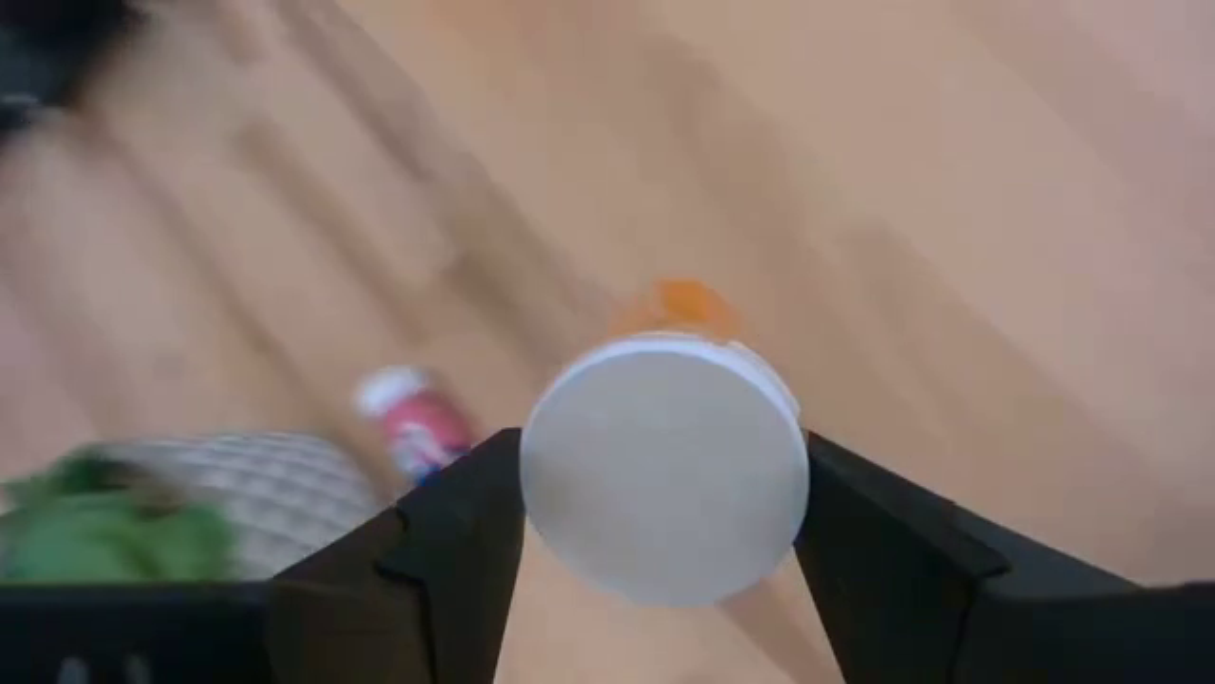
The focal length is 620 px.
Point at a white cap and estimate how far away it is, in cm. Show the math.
Pixel: (665, 468)
Edge pixels: (664, 333), (664, 603)
Apparent size = 603 - 333 = 270 px
Physical size ~ 4.4 cm
Depth = focal length * physical size / apparent size = 620 * 4.4 / 270 = 10.1 cm
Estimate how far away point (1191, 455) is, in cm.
17.3
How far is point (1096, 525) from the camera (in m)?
0.175
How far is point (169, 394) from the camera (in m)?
0.408
